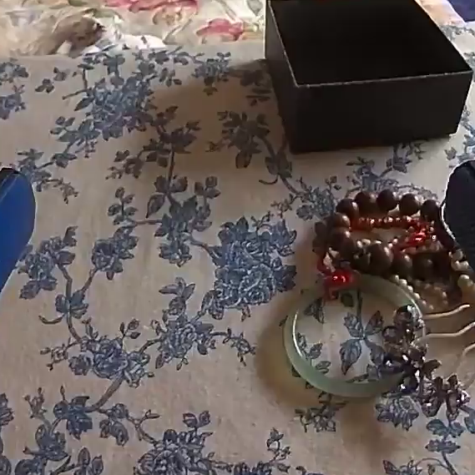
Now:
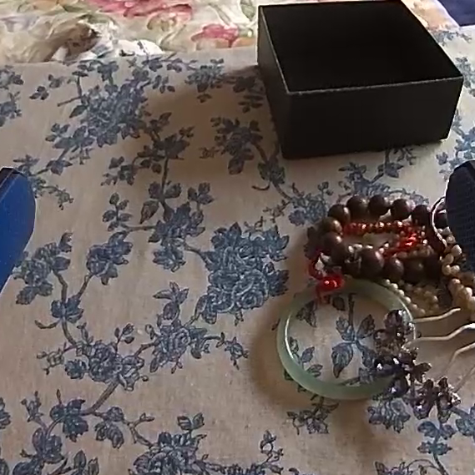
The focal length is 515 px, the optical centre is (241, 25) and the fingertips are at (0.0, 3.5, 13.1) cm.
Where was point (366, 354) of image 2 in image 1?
[375, 351]
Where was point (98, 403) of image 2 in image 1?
[103, 400]
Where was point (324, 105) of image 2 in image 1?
[332, 99]
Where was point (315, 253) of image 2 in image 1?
[324, 248]
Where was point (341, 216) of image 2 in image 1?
[350, 211]
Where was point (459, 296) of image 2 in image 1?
[468, 292]
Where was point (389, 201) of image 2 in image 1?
[398, 196]
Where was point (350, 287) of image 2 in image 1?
[358, 283]
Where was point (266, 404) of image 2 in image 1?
[274, 401]
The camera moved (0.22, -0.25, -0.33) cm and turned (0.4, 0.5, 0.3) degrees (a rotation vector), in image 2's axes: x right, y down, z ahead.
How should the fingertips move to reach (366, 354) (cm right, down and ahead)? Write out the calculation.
In image 1: (375, 351)
Lens distortion: too large to triangulate
Depth by eye ≈ 21.2 cm
Right of the camera ≈ 6.2 cm
Down from the camera ≈ 16.3 cm
From the fingertips = (right, down, depth) - fingertips = (6.2, 16.3, 21.2) - (0.0, 3.5, 13.1) = (6.2, 12.8, 8.1) cm
Would closing now pinch that exact spot? no
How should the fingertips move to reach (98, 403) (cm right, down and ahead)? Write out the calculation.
In image 1: (103, 400)
Lens distortion: too large to triangulate
Depth by eye ≈ 18.6 cm
Right of the camera ≈ -6.7 cm
Down from the camera ≈ 17.7 cm
From the fingertips = (right, down, depth) - fingertips = (-6.7, 17.7, 18.6) - (0.0, 3.5, 13.1) = (-6.7, 14.2, 5.5) cm
Would closing now pinch that exact spot? no
